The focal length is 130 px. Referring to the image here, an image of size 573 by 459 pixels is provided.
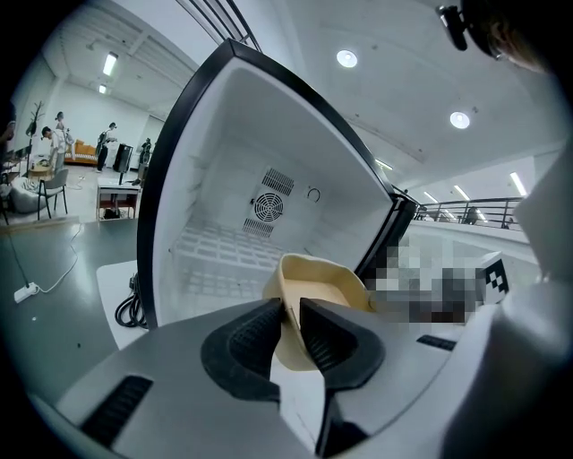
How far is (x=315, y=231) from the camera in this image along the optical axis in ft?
1.441

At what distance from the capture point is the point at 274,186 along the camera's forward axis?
13.89 inches

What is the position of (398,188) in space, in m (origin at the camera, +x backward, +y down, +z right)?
(-4.889, -1.891, 4.899)

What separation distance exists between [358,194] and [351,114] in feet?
18.536

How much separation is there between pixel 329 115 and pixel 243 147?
0.221 metres

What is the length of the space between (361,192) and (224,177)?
32.9 centimetres

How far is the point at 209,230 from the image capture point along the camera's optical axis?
0.267 m

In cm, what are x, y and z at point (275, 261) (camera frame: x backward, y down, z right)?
(-28.2, 6.4, -2.8)

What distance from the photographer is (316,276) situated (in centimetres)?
17.5

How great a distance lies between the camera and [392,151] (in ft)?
13.317

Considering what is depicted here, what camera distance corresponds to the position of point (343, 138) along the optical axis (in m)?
0.155

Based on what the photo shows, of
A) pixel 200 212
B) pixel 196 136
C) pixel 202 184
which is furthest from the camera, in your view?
pixel 200 212

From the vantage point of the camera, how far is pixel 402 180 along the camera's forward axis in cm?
464.2

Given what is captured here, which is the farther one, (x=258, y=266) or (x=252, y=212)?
(x=252, y=212)

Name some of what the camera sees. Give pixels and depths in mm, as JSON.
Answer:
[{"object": "container", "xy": [315, 285], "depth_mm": 174}]

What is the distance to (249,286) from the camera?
1.318 ft

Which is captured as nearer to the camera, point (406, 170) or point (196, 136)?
point (196, 136)

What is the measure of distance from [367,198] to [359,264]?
16.4 cm
